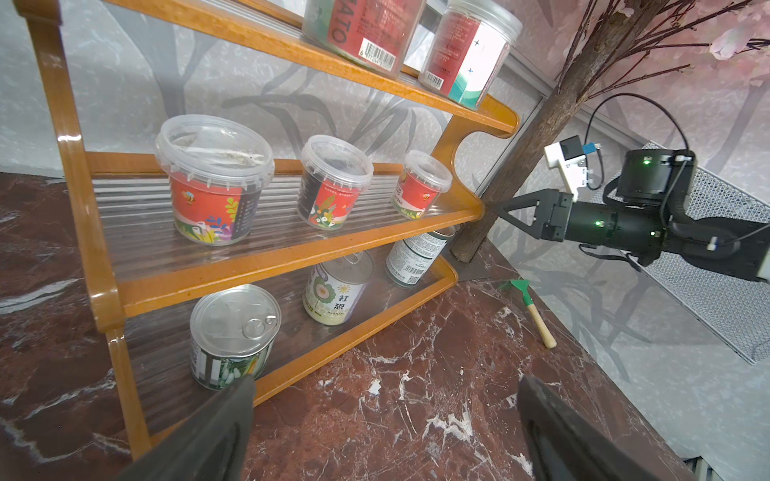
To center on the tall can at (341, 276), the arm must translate left.
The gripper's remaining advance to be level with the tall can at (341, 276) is 203 mm.
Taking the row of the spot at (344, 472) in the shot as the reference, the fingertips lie above it.
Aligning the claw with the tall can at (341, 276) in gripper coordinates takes 50 mm left and 92 mm down.
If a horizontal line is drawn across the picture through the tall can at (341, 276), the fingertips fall below it.
